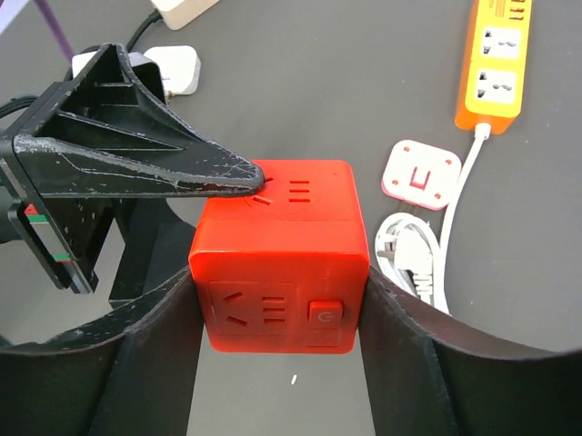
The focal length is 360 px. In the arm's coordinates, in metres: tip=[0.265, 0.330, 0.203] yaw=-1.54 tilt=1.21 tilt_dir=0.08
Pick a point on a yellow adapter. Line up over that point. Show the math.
Yellow adapter: pixel (496, 50)
Going straight down, the gripper lands at: (282, 269)
Gap right in the image ≈ 0.187 m
Gap up in the image ≈ 0.237 m
Image right, in the arm's axes = (cos(yaw), sin(yaw)) = (cos(-1.54), sin(-1.54)) = (0.031, -1.000)
Image up, in the arm's axes = (-sin(yaw), cos(yaw)) = (1.000, 0.031)
Move = gap right * image right + gap up * image up = 0.187 * (0.031, -1.000) + 0.237 * (1.000, 0.031) = (0.243, -0.180) m
Target = tip + move = (0.265, 0.330) + (0.243, -0.180) = (0.508, 0.150) m
Length of the move = sqrt(0.243^2 + (-0.180)^2) = 0.302 m
Lined up already (within 0.02 m)? 0.302 >= 0.02, so no
